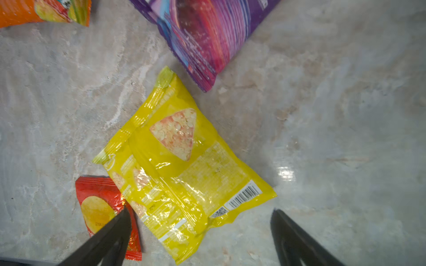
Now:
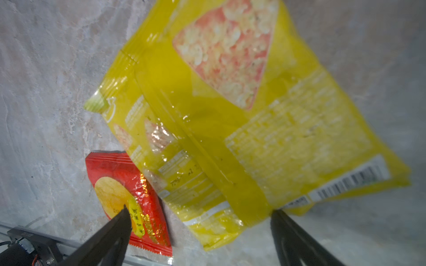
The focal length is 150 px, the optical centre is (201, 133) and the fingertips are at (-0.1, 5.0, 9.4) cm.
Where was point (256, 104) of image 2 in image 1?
[191, 158]
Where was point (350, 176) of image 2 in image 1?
[241, 192]
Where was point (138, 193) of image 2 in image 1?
[118, 208]
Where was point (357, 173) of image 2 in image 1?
[244, 190]
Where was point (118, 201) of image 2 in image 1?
[100, 215]
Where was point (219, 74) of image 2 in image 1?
[172, 144]
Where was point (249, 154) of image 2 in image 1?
[190, 184]
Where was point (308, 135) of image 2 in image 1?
[216, 172]
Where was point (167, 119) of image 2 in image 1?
[146, 167]
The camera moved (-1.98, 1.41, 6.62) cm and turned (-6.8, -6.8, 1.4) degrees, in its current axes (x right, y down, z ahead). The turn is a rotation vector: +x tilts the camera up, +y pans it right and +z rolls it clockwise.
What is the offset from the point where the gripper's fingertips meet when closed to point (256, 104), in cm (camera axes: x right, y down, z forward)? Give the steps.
Same point in image 1: (191, 158)
Lens distortion: small
Corrected for the turn = (191, 158) rotated by (6.8, 6.8, -1.4) degrees = (209, 140)
Parallax in x = 209 - 256 = -47 px
Pixels from centre = 209 - 201 = 8 px
Depth = (focal length * move right - pixels from centre * move ahead) / parallax = (150 * (-1.98) - 8 * 6.62) / (-47) = (-297 - 52.96) / (-47) = -349.96 / (-47) = 7.4 cm
Right of the camera ~ 2.8 cm
Down from the camera ~ -1.3 cm
Offset = (right, down, depth) - fingertips = (2.8, -1.3, 7.4) - (-0.1, 5.0, 9.4) = (2.9, -6.3, -2.0) cm
Is that point where the fingertips would close? no
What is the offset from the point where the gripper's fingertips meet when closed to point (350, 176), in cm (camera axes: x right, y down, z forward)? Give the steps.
Same point in image 1: (241, 192)
Lens distortion: small
Corrected for the turn = (241, 192) rotated by (6.8, 6.8, -1.4) degrees = (260, 173)
Parallax in x = 260 - 350 = -90 px
Pixels from centre = 260 - 201 = 59 px
Depth = (focal length * move right - pixels from centre * move ahead) / parallax = (150 * (-1.98) - 59 * 6.62) / (-90) = (-297 - 390.58) / (-90) = -687.58 / (-90) = 7.6 cm
Right of the camera = (x - centre x) * depth / focal length = (350 - 201) * 7.6 / 150 = 7.5 cm
Down from the camera = (y - centre y) * depth / focal length = (176 - 133) * 7.6 / 150 = 2.2 cm
Offset = (right, down, depth) - fingertips = (7.5, 2.2, 7.6) - (-0.1, 5.0, 9.4) = (7.6, -2.8, -1.8) cm
Is that point where the fingertips would close? no
